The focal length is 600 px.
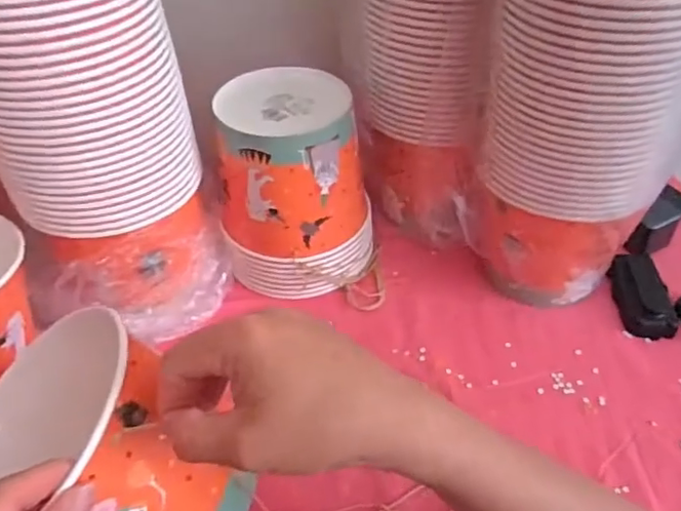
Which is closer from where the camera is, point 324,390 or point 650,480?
point 324,390

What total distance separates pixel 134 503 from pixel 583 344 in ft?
1.407

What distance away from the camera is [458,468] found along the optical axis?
28.9 centimetres

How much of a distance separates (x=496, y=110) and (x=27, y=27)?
1.254 ft

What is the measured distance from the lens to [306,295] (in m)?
0.621

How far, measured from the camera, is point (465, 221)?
0.593 meters

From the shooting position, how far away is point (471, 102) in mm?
537

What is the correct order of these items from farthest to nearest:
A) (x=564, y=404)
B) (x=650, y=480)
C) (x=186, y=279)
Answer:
(x=186, y=279)
(x=564, y=404)
(x=650, y=480)

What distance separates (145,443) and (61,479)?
4.9 centimetres

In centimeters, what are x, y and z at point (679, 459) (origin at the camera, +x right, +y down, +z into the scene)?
(28.8, 17.3, 48.6)

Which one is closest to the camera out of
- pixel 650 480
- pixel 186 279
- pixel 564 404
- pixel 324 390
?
pixel 324 390

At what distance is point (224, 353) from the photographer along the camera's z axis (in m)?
0.302

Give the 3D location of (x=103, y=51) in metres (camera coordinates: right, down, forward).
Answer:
(-0.193, -0.166, 0.503)

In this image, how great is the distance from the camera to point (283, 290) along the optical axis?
61.8 cm

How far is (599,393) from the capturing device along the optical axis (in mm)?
539

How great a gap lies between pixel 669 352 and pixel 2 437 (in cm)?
57.7

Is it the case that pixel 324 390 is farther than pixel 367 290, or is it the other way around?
pixel 367 290

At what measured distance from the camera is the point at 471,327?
0.592m

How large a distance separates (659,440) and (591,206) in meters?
0.214

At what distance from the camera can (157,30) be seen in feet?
1.677

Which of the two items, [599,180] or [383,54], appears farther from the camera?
[383,54]

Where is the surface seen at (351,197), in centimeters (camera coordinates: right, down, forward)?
(1.1, -5.9, 60.4)

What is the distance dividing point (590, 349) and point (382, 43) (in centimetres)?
36.0
